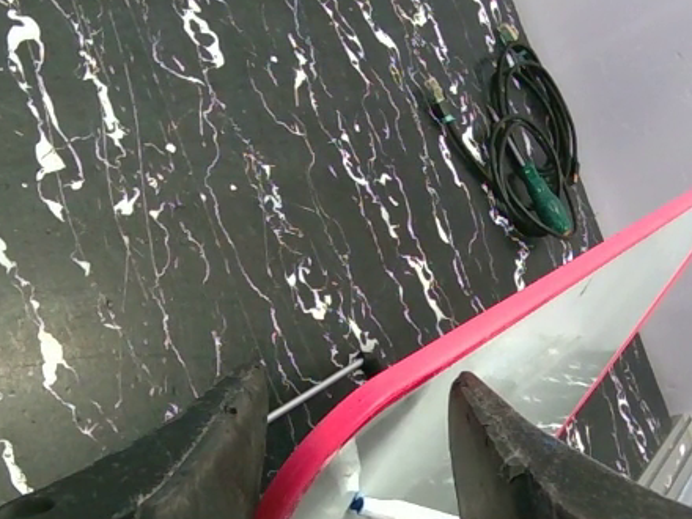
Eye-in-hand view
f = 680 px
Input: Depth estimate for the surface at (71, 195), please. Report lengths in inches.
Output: 15 in
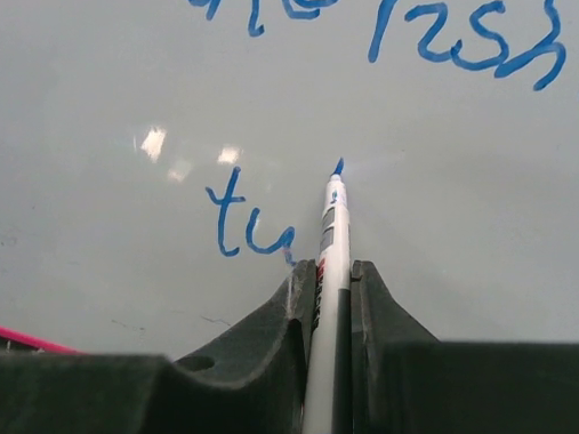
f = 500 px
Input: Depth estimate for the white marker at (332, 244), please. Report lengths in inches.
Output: 6 in
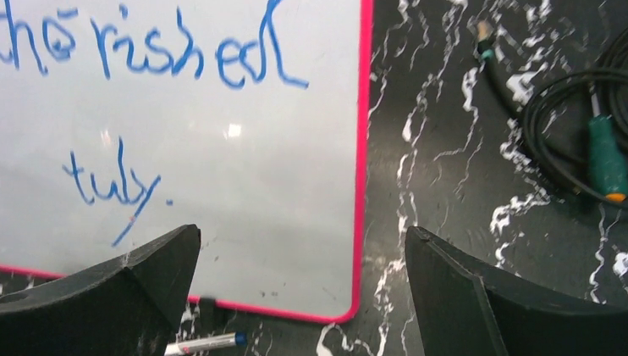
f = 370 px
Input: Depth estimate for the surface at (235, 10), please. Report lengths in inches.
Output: 7 in
